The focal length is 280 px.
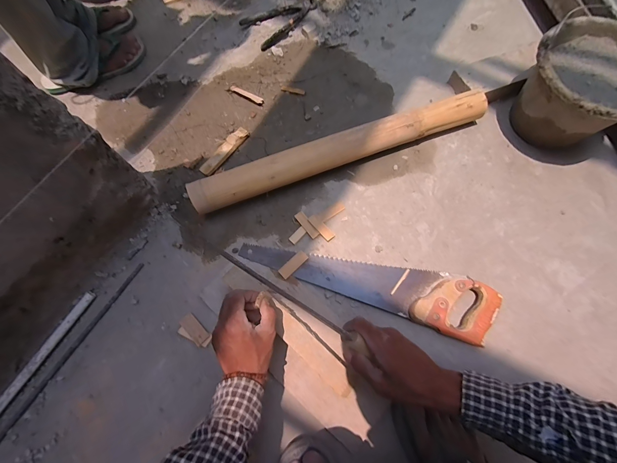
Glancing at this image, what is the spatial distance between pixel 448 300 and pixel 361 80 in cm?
57.1

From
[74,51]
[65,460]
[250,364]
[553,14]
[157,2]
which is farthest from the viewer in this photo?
[157,2]

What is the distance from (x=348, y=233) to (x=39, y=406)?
0.635m

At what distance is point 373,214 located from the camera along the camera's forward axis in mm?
608

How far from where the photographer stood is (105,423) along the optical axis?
0.481 meters

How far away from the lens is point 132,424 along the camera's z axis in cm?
47.8

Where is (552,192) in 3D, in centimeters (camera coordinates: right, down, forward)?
(52.6, -8.5, 60.8)

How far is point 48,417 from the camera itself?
0.486 metres

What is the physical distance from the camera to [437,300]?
524mm

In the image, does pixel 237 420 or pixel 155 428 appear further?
pixel 155 428

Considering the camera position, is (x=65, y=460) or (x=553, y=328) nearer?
(x=65, y=460)

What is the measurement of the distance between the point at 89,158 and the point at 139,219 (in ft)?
0.626

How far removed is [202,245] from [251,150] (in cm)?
24.9

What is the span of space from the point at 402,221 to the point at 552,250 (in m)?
0.304

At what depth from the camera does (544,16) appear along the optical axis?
77.8 cm

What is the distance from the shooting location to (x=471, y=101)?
62.4 cm

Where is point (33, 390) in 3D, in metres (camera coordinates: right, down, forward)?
(-0.480, 0.277, 0.491)

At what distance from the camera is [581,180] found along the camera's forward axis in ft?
2.017

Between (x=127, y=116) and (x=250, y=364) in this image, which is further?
(x=127, y=116)

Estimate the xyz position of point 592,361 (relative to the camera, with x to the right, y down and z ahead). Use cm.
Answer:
(51.2, 23.4, 50.7)

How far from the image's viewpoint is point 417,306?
523 mm

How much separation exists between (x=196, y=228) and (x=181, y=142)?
0.227 m

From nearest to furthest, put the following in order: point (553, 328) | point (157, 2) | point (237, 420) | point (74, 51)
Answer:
point (237, 420)
point (553, 328)
point (74, 51)
point (157, 2)
